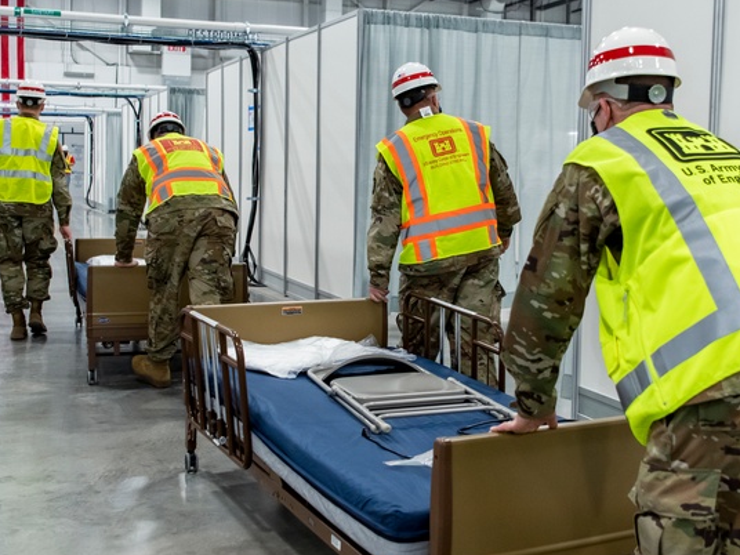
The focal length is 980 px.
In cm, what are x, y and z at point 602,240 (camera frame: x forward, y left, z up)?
(213, -51, 8)

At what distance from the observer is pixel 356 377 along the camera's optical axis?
3782 mm

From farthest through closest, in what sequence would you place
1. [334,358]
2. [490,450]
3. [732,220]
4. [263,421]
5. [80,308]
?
[80,308]
[334,358]
[263,421]
[490,450]
[732,220]

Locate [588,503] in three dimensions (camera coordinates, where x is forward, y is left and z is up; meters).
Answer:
(2.55, -0.57, -0.59)

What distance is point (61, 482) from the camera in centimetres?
425

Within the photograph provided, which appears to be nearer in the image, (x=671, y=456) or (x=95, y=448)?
(x=671, y=456)

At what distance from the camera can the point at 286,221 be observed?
9532 millimetres

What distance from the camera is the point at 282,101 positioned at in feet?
31.6

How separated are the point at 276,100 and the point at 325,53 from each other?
1.51m

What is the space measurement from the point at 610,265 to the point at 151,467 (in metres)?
2.90

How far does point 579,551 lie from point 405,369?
1556 mm

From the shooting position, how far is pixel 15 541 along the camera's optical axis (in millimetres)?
3587

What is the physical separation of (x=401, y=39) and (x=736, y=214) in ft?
19.6

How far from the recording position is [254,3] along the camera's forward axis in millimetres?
21089

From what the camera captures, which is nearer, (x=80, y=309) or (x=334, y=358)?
(x=334, y=358)

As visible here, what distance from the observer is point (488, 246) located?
4.43 m

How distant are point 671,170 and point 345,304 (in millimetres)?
2731

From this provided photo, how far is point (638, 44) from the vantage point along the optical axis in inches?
89.1

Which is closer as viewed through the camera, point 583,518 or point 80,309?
point 583,518

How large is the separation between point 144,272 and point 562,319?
4315mm

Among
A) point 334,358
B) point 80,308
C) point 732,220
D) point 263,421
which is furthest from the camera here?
point 80,308

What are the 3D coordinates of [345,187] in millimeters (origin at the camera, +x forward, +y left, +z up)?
(7939, 193, 735)

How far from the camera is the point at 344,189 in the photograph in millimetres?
7967
